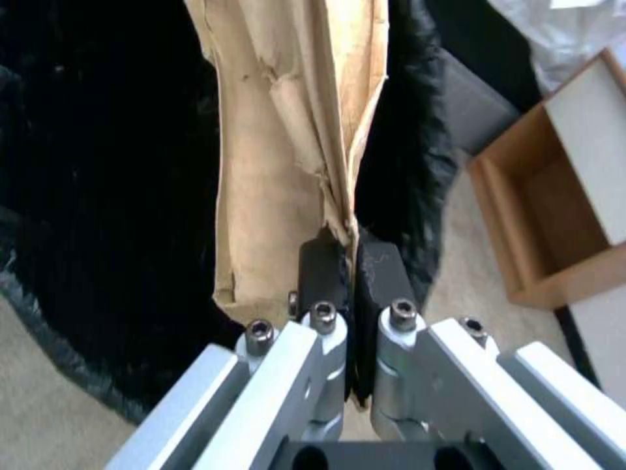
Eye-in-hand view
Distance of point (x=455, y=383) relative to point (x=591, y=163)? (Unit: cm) 106.2 cm
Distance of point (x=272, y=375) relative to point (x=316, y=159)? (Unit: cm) 6.6 cm
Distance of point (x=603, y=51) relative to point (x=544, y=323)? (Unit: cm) 62.8 cm
